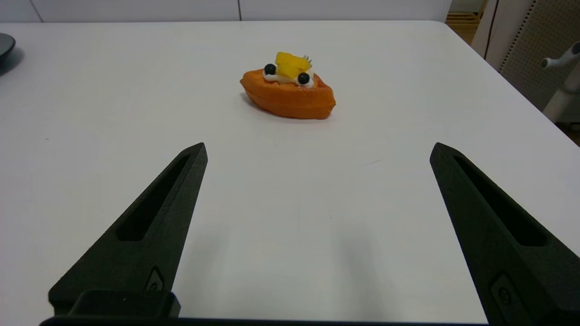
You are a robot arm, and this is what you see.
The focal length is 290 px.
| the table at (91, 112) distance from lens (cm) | 33.4 |
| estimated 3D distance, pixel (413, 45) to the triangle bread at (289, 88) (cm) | 31.8 |
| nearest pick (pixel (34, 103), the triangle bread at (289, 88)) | triangle bread at (289, 88) |
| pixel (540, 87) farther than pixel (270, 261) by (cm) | 103.0 |
